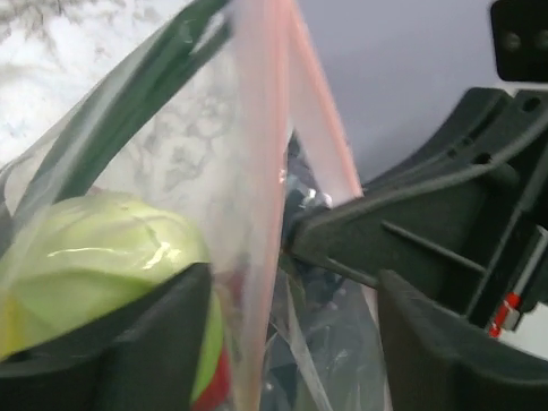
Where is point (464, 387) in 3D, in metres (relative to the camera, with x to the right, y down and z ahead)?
(0.026, 0.025, 0.058)

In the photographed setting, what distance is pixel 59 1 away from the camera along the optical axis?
1.579ft

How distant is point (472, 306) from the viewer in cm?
17.3

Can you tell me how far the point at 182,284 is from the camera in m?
0.124

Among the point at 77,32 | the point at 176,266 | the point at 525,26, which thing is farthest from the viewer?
the point at 77,32

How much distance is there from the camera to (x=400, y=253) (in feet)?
0.553

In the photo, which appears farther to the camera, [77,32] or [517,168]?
[77,32]

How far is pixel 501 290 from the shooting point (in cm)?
16.8

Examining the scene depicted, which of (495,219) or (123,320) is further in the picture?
(495,219)

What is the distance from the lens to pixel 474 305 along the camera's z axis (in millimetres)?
173

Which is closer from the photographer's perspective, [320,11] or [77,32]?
[77,32]

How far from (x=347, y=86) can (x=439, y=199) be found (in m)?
0.619

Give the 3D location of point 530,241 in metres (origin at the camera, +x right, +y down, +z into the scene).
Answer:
(0.101, 0.014, 0.166)

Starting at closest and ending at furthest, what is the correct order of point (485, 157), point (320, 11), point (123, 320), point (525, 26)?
point (123, 320) → point (485, 157) → point (525, 26) → point (320, 11)

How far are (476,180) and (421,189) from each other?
0.088ft

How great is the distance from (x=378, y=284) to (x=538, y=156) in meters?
0.093

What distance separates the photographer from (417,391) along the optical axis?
84mm

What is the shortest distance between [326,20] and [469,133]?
0.563 meters

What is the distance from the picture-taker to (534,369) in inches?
2.50

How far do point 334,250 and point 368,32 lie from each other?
0.611m

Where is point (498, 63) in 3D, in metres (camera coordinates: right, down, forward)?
(0.114, -0.072, 0.219)

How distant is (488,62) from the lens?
0.663 m
